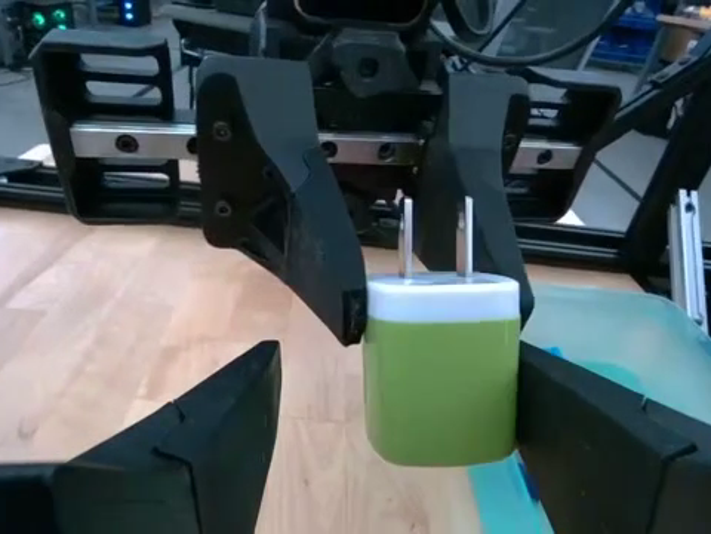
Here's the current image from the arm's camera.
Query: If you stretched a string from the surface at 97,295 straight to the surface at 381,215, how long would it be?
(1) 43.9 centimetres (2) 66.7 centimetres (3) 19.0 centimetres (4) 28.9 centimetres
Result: (4) 28.9 centimetres
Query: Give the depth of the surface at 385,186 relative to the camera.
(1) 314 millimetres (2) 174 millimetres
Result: (2) 174 millimetres
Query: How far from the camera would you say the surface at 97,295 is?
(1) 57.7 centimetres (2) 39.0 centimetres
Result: (2) 39.0 centimetres
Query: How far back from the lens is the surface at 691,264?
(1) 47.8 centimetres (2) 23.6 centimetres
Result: (1) 47.8 centimetres
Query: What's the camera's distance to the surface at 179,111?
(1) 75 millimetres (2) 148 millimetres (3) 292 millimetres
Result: (2) 148 millimetres
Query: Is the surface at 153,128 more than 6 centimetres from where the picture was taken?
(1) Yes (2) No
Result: (1) Yes
